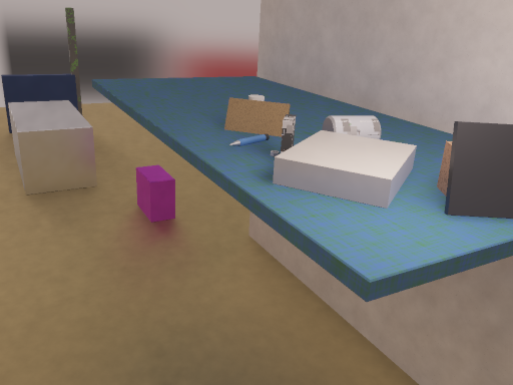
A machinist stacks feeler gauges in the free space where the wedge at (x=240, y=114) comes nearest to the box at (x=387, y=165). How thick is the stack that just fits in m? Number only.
0.131
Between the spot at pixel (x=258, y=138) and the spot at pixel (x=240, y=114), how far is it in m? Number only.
0.125
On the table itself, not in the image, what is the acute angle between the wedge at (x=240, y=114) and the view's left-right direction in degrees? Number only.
17
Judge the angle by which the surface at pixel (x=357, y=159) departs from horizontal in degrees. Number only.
0
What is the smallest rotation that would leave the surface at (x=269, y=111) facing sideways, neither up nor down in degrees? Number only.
23
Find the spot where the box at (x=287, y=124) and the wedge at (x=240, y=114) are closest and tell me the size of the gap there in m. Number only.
0.140
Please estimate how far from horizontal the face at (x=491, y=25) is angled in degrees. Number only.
90
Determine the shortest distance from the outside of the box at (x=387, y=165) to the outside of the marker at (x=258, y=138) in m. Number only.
0.128
